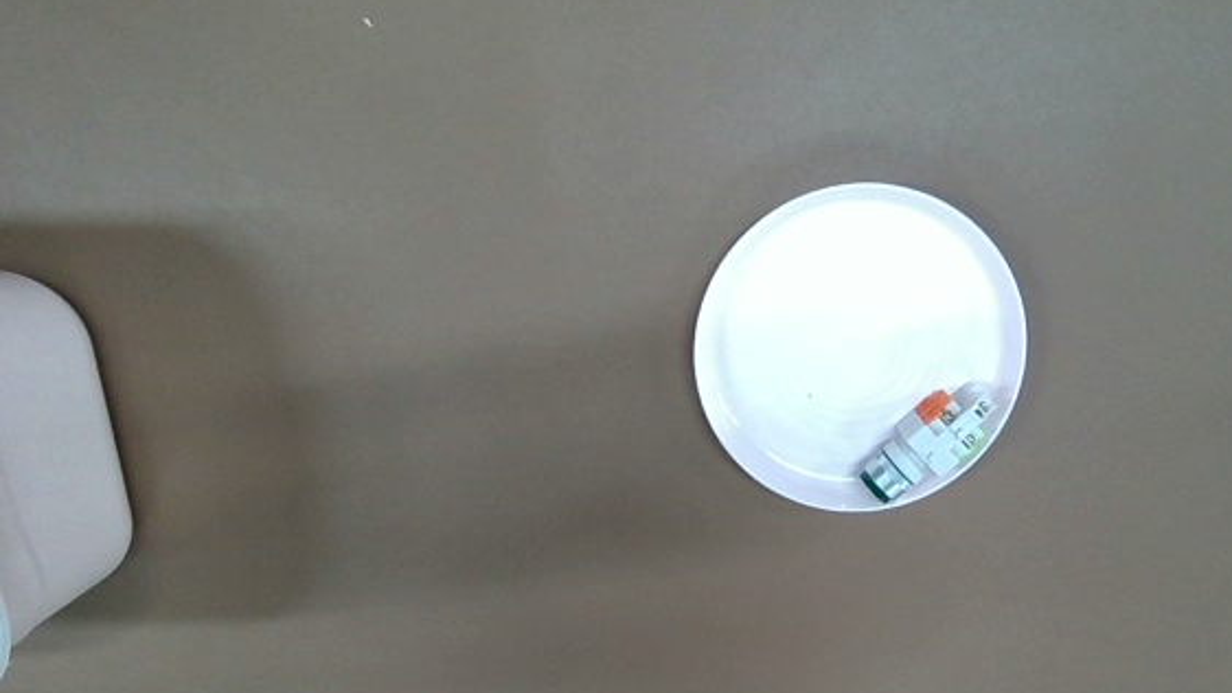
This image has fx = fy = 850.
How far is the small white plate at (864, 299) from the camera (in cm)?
47.9
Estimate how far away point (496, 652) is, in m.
0.559
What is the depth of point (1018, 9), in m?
0.435
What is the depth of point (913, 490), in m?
0.494
